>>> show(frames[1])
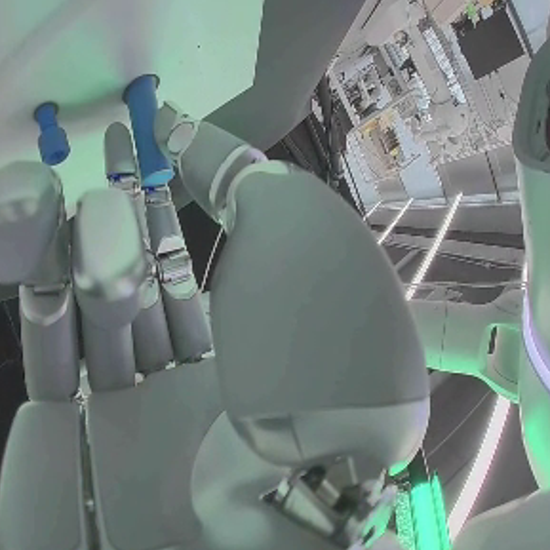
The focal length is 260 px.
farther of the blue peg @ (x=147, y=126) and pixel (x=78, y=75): The blue peg @ (x=147, y=126)
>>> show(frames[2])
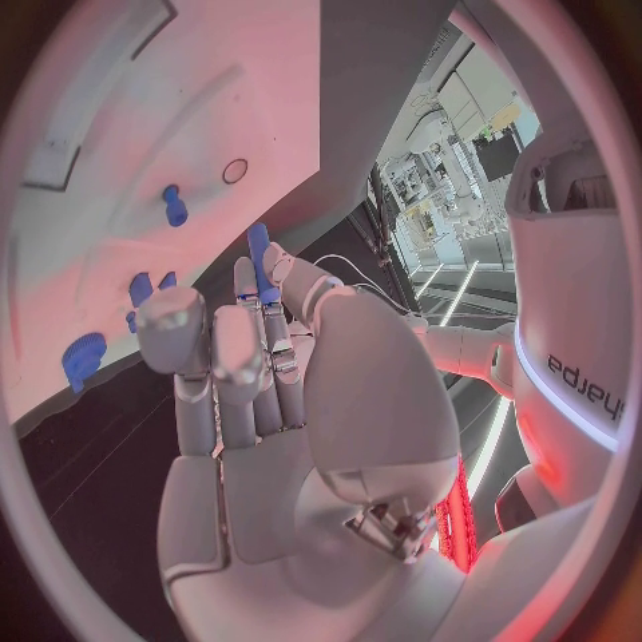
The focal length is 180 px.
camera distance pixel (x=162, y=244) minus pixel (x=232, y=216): -0.055 metres
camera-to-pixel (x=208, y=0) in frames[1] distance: 0.090 metres
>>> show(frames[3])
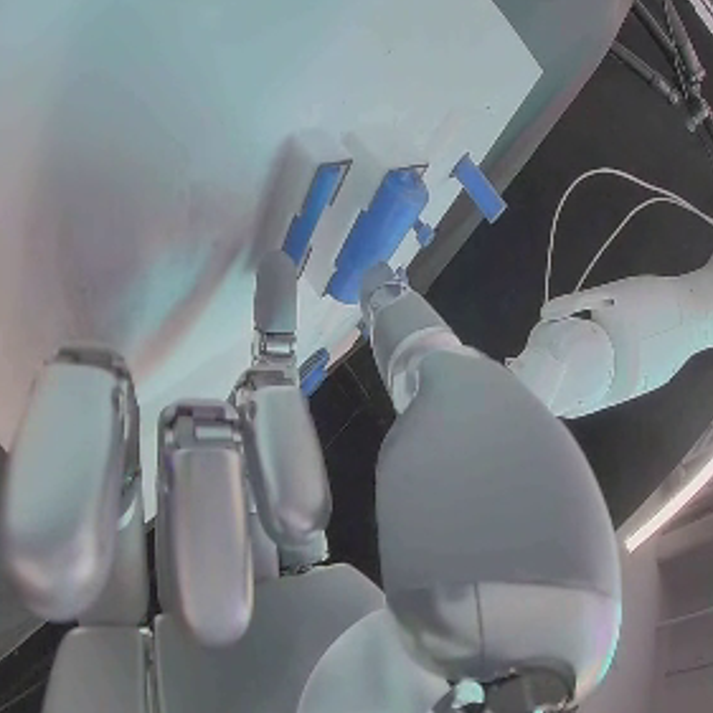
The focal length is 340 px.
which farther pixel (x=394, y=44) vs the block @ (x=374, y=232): The block @ (x=374, y=232)
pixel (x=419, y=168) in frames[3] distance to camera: 0.145 metres
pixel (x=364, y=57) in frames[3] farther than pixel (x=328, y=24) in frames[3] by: 0.020 metres
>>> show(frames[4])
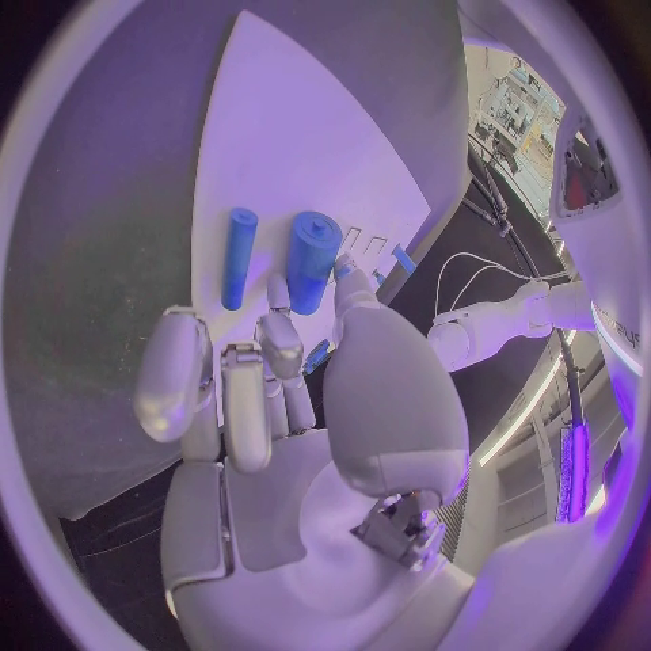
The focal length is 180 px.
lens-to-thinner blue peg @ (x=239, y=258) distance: 0.084 metres
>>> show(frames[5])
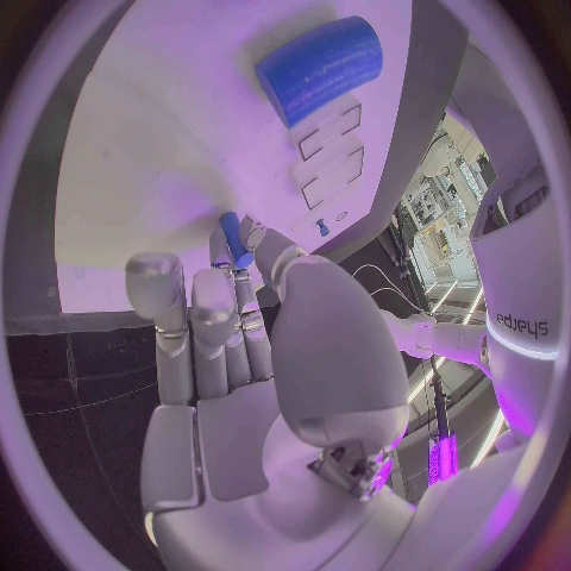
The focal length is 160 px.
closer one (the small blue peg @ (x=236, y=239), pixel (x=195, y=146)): Pixel (x=195, y=146)
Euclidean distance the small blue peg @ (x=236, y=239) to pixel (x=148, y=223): 0.072 metres
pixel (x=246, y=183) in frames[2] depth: 0.146 metres
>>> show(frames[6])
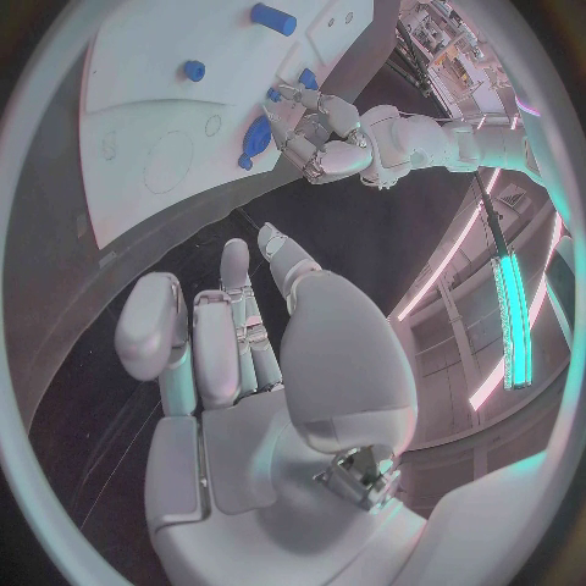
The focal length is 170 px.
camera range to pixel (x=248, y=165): 0.230 metres
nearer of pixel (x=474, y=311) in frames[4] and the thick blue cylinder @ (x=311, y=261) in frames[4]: The thick blue cylinder @ (x=311, y=261) in frames[4]
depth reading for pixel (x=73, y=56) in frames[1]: 0.062 metres
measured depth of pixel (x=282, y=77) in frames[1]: 0.246 metres
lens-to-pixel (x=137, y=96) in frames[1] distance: 0.099 metres
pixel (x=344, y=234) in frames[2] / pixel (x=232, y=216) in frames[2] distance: 0.555 metres
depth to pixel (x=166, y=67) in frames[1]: 0.114 metres
